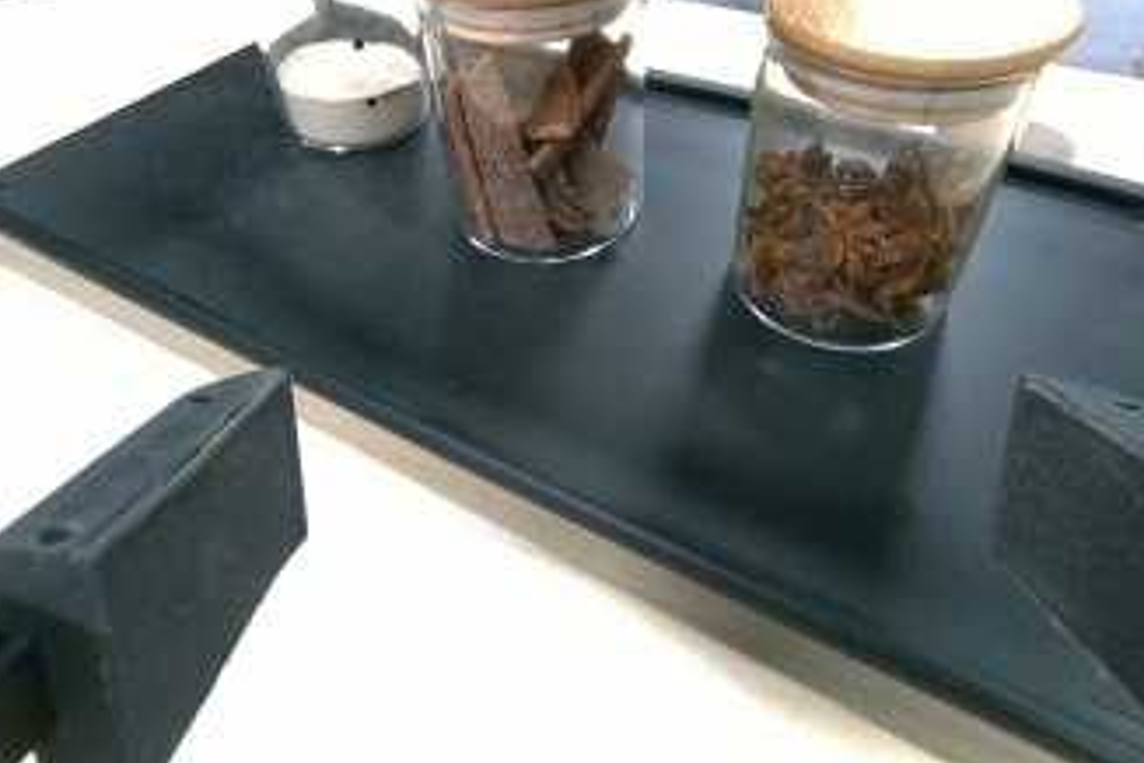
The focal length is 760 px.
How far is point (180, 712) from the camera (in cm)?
6.0
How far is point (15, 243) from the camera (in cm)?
26.3
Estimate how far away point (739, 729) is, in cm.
15.4
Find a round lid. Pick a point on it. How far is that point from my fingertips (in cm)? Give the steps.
Where the fingertips would meet: at (633, 392), depth ≈ 11.2 cm
Round lid: at (911, 12), depth ≈ 16.5 cm
Ahead = object depth − fingertip depth = 16.5 − 11.2 = 5.3 cm
Right of the fingertips ≈ 6.5 cm
Down from the fingertips ≈ -8.0 cm
Straight-line distance = √(ahead² + right² + down²) = √(5.3² + 6.5² + (-8.0)²) = 11.6 cm
